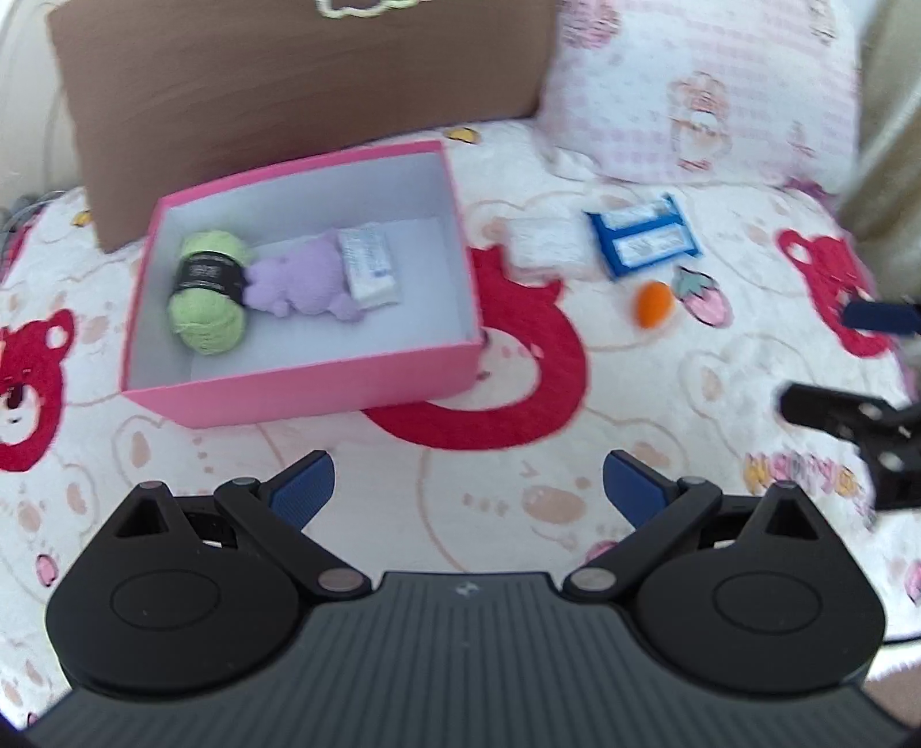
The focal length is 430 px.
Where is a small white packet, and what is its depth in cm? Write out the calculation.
Location: (366, 258)
Opposite edges: (344, 271), (390, 261)
Size in the image = sqrt((390 - 344)**2 + (271 - 261)**2) = 47 px
Actual size ~ 4.5 cm
Distance from the camera = focal length * actual size / size in the image = 430 * 4.5 / 47 = 41.2 cm
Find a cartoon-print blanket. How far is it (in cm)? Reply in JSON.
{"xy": [487, 479], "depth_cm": 34.8}
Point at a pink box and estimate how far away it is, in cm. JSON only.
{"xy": [420, 331], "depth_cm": 40.0}
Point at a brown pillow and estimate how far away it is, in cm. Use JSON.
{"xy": [183, 92], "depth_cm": 32.6}
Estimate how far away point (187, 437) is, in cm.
34.6
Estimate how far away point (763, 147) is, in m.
0.458
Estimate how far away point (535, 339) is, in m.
0.404
